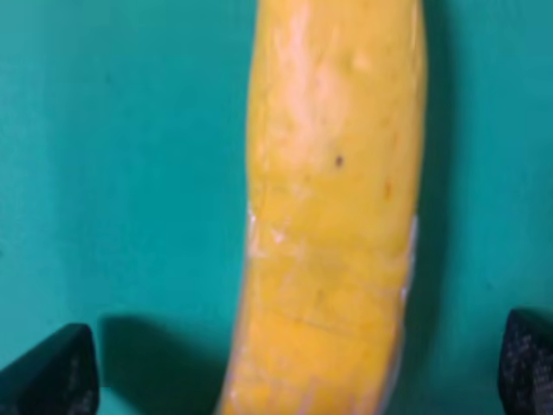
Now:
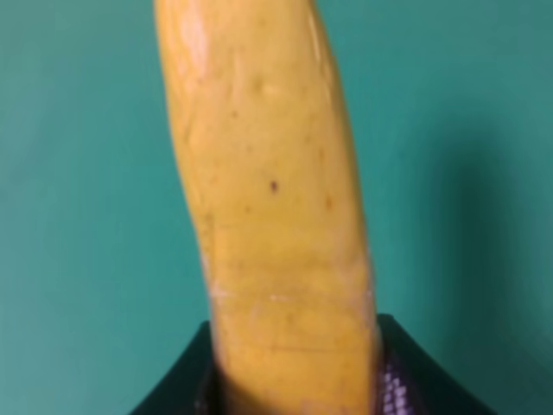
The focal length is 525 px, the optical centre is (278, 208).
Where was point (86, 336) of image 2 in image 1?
out of view
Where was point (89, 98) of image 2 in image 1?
out of view
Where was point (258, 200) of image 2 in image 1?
moved
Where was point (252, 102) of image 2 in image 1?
moved
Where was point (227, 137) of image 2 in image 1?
moved
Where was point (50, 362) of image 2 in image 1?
out of view
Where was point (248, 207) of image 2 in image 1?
moved
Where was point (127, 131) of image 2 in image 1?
out of view
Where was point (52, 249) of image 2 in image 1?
out of view
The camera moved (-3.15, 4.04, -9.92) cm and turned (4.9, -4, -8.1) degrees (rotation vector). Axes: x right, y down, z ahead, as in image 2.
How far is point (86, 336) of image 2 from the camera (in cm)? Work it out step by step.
In image 1: out of view, so can't triangulate
Depth ≈ 26.0 cm
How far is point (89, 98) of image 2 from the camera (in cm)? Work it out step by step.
In image 1: out of view, so can't triangulate
Depth ≈ 24.3 cm
